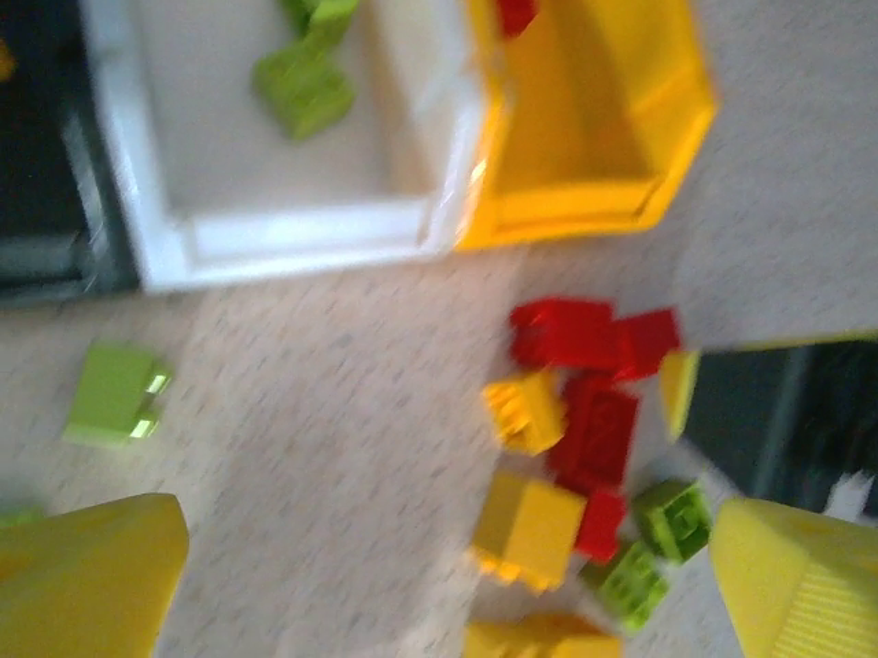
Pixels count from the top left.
[request] Name the side of the lime green lego at pixel x=124, y=377 where the red lego at pixel x=563, y=332 isn't, right or left.
[reply] Left.
[request] Which side of the red lego at pixel x=563, y=332, left or right from the camera's view, is farther from the lime green lego at pixel x=124, y=377 for a hand to reach in?
[reply] Right.
